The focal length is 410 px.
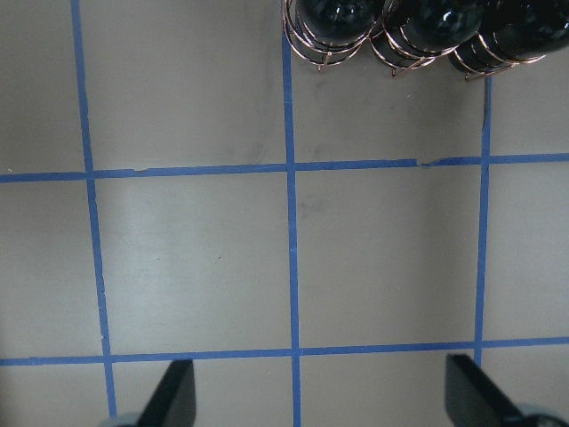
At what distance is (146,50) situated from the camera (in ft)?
1.571

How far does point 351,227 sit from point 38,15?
17.50 inches

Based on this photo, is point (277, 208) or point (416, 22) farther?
point (277, 208)

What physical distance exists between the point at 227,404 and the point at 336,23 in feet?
1.561

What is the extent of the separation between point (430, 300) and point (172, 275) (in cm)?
32.9

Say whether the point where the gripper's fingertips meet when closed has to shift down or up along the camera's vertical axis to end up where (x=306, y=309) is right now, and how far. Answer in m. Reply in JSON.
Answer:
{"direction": "down", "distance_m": 0.066}

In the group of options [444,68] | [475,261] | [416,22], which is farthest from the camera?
[475,261]

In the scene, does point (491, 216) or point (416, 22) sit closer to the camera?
point (416, 22)

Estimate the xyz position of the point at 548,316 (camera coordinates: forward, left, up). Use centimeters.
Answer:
(52.9, -33.4, -13.6)

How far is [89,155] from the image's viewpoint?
49.6cm

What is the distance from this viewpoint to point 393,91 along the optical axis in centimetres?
48.7

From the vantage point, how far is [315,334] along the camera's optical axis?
531 mm

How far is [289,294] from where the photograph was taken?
522 millimetres

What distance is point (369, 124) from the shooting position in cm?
49.3

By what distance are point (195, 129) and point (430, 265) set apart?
336 mm

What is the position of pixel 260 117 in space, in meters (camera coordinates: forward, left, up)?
(0.491, 0.035, 0.111)

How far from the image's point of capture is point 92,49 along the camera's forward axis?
1.569 ft

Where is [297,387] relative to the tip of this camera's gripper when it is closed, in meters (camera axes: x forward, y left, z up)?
(0.381, 0.001, -0.172)

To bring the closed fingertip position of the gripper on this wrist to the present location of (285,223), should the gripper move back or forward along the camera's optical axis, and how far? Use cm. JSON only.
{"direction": "forward", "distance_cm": 35.0}

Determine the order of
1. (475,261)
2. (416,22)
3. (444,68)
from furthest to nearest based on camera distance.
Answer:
1. (475,261)
2. (444,68)
3. (416,22)

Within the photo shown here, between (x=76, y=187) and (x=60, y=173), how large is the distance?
25 millimetres

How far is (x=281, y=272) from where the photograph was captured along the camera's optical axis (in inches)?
20.41

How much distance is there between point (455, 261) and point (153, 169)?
392 mm

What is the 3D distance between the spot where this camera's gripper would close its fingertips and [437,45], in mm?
295

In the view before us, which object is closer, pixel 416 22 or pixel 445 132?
pixel 416 22

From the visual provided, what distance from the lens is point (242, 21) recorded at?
47.5cm

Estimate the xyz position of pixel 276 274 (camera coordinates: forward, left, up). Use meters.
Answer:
(0.519, 0.017, -0.080)
